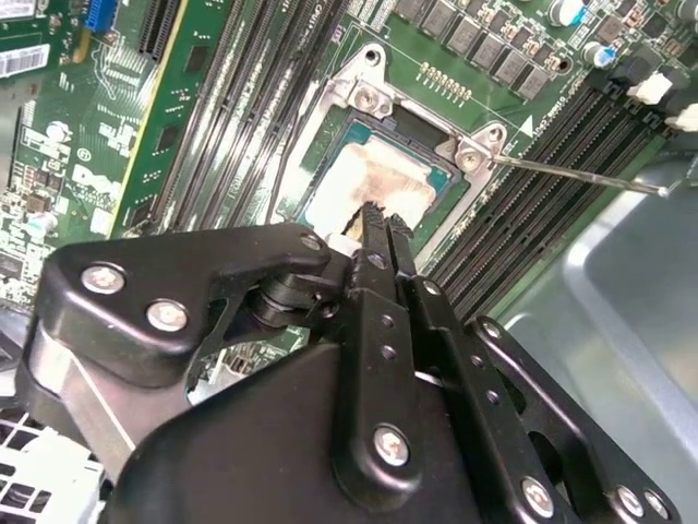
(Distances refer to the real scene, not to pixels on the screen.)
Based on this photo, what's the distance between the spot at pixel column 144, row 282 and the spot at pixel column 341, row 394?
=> It's about 1.5 inches.
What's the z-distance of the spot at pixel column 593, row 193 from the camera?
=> Depth: 7.1 inches.
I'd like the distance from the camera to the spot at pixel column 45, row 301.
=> About 2.5 inches from the camera.
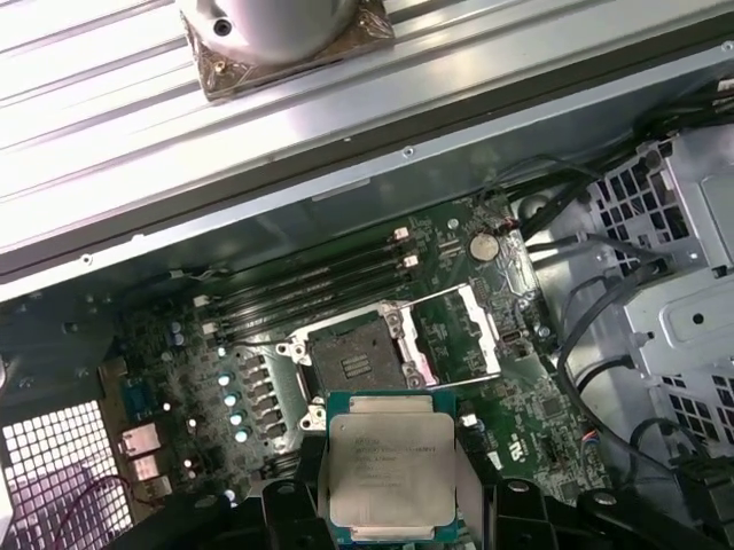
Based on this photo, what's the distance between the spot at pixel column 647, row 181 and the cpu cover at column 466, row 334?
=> It's about 5.9 inches.
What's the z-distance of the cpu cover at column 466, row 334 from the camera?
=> Depth: 12.8 inches.
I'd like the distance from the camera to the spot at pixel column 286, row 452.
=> About 12.6 inches from the camera.
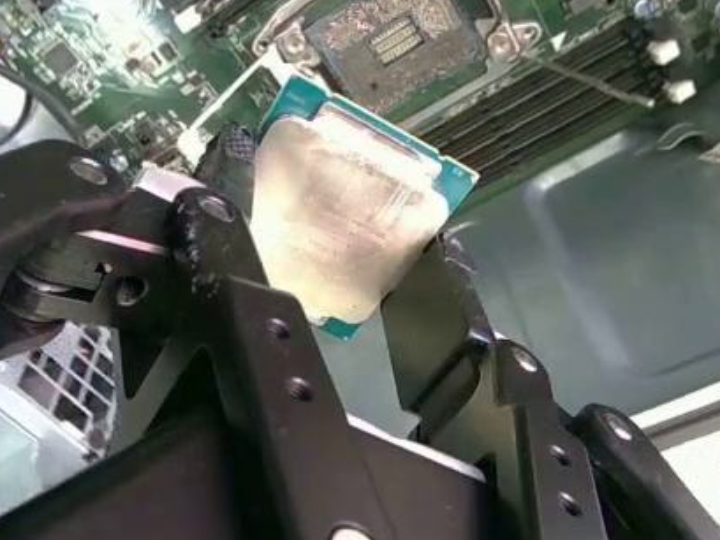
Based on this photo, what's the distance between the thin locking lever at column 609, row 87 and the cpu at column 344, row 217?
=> It's about 8.0 inches.
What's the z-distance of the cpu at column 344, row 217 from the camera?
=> Depth: 5.7 inches.
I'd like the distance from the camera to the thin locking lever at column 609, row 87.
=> About 12.0 inches from the camera.
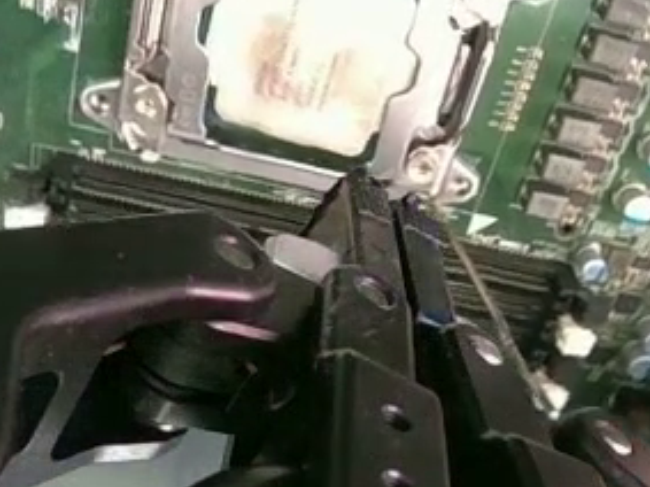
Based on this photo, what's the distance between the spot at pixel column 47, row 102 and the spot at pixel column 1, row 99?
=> It's about 0.5 inches.
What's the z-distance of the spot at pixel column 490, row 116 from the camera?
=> Depth: 9.0 inches.
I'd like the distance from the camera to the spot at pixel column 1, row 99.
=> About 8.9 inches from the camera.
